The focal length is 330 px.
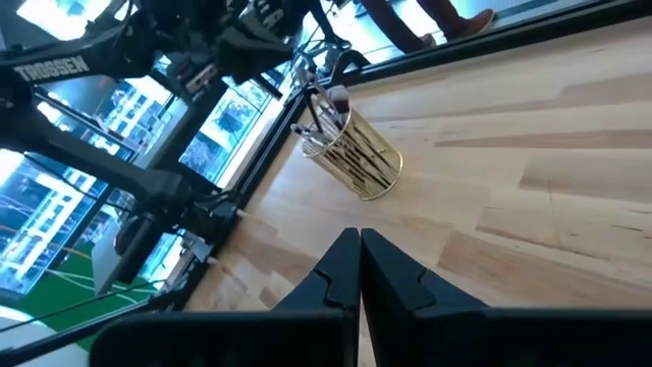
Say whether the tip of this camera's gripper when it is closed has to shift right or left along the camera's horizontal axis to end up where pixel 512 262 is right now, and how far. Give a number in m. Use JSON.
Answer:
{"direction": "right", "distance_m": 0.132}

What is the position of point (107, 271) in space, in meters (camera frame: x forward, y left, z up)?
(0.937, 0.642, -0.248)

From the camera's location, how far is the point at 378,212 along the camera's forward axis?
0.401 meters

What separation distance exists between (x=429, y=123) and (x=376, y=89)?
6.76 inches

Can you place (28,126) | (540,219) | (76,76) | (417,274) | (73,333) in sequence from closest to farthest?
1. (417,274)
2. (540,219)
3. (76,76)
4. (28,126)
5. (73,333)

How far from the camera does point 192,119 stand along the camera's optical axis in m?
0.989

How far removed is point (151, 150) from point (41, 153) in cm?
56.2

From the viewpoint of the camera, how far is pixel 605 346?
0.118 feet

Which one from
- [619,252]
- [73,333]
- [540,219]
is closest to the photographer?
[619,252]

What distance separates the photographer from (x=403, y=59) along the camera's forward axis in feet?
1.728

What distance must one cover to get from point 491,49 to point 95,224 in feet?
11.636

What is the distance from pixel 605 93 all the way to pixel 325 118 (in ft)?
0.883

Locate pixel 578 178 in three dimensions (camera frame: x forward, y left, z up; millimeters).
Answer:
(260, -194, 5)

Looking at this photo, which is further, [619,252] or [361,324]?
[361,324]

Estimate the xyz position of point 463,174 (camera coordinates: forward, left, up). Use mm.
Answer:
(342, -134, 10)

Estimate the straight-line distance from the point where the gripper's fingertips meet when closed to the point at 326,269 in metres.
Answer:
0.036

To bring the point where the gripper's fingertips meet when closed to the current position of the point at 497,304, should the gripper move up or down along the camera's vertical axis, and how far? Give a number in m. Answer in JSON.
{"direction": "down", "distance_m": 0.073}

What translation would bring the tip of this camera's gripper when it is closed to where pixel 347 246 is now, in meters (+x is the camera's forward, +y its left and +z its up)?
(-0.019, 0.006, 0.002)

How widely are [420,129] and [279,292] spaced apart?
0.938 feet

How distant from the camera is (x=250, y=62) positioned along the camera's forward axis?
0.364m

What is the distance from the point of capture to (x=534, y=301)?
0.236 metres

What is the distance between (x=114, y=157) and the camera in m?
0.574

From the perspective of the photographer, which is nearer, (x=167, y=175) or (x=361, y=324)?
(x=361, y=324)

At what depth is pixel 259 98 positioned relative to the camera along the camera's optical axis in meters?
3.385

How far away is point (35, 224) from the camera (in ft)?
9.027

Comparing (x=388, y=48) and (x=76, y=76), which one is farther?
(x=388, y=48)

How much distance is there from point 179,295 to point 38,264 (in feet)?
9.892
